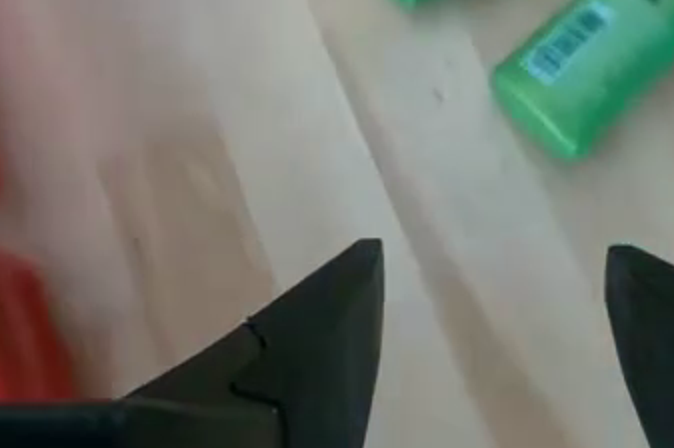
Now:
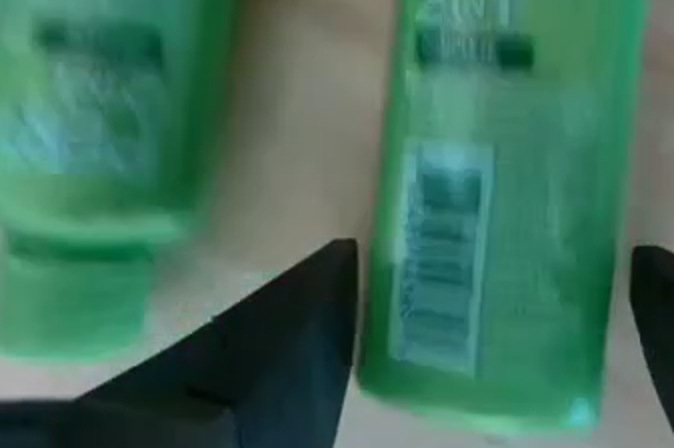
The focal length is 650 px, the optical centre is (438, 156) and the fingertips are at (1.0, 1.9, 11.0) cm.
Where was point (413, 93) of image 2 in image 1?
out of view
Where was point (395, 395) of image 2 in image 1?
[510, 77]
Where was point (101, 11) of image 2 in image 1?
out of view
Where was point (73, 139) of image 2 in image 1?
out of view
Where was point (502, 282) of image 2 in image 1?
[585, 62]
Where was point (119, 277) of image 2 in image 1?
out of view
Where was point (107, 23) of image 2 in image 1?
out of view
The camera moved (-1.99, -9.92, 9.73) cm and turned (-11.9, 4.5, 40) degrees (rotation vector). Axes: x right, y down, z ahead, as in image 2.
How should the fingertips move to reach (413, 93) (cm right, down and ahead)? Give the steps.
Same point in image 1: out of view, so can't triangulate
Depth by eye ≈ 9.2 cm
Right of the camera = (x − centre x) × depth / focal length = (413 − 438) × 9.2 / 650 = -0.4 cm
Down from the camera = (y − centre y) × depth / focal length = (93 − 156) × 9.2 / 650 = -0.9 cm
From the fingertips = (right, down, depth) − fingertips = (-0.4, -0.9, 9.2) − (1.0, 1.9, 11.0) = (-1.4, -2.8, -1.8) cm
Between the fingers? no
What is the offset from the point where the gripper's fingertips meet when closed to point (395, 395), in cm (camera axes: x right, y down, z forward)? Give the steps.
Same point in image 1: (510, 77)
Lens distortion: small
With the camera's turn undone = (510, 77) rotated by (11.9, -4.5, -40) degrees = (347, -67)
Disparity in y = -67 − 395 = -462 px
Pixels from centre = -67 − 156 = -223 px
Depth = (focal length × move down − pixels from centre × move ahead) / disparity = (650 × (-9.92) − (-223) × 9.73) / (-462) = (-6448 − (-2169.79)) / (-462) = -4278.21 / (-462) = 9.3 cm
Right of the camera = (x − centre x) × depth / focal length = (395 − 438) × 9.3 / 650 = -0.6 cm
Down from the camera = (y − centre y) × depth / focal length = (395 − 156) × 9.3 / 650 = 3.4 cm
From the fingertips = (right, down, depth) − fingertips = (-0.6, 3.4, 9.3) − (1.0, 1.9, 11.0) = (-1.6, 1.5, -1.7) cm
Between the fingers? yes
